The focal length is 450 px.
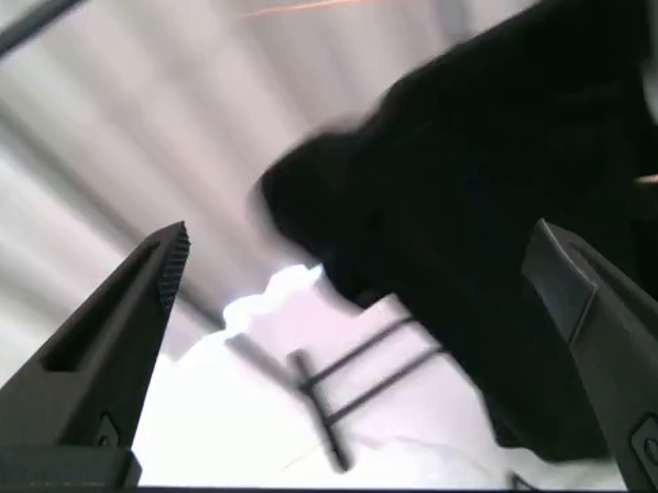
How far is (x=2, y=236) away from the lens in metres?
1.19

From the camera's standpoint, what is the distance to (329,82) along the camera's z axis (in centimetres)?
134.4

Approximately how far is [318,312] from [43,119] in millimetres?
959

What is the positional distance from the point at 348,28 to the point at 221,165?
21.42 inches

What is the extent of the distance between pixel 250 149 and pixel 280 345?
25.38 inches

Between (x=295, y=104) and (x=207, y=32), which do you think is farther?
(x=295, y=104)

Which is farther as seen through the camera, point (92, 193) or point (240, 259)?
point (240, 259)

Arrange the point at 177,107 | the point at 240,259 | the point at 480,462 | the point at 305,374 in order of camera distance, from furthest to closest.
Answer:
the point at 240,259 > the point at 305,374 > the point at 177,107 > the point at 480,462

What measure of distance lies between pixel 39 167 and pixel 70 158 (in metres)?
0.08

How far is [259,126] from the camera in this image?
1333 mm

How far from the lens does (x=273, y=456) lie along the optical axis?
1259 mm

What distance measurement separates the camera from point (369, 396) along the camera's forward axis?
1.25m

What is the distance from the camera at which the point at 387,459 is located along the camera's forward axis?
1.13 m

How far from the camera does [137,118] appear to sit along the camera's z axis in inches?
46.41

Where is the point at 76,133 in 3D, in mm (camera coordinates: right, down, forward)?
(-652, -292, 1134)

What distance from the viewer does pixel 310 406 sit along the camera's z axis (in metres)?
1.30

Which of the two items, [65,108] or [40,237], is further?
[40,237]

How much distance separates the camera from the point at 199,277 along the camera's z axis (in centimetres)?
155.1

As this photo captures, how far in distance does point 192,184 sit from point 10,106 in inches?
19.13

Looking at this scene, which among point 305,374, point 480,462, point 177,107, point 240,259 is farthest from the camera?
point 240,259

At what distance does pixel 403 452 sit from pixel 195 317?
0.86 m

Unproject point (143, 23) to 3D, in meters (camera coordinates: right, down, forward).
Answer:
(-0.447, -0.537, 1.061)

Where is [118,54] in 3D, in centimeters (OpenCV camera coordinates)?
(-51.2, -47.0, 107.3)
